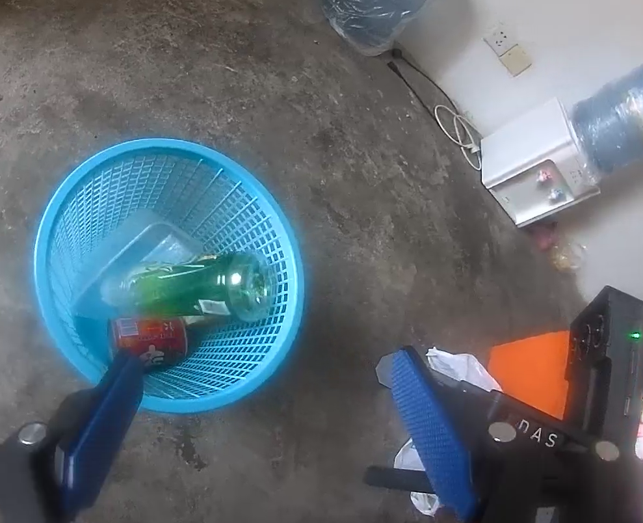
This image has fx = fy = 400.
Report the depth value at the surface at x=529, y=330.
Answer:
115.9 centimetres
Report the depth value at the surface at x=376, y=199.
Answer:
85.2 centimetres
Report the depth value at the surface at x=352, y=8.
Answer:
95.8 centimetres
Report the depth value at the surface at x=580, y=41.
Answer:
96.3 centimetres
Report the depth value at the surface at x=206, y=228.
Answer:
44.5 centimetres
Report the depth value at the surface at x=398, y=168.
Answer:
94.5 centimetres
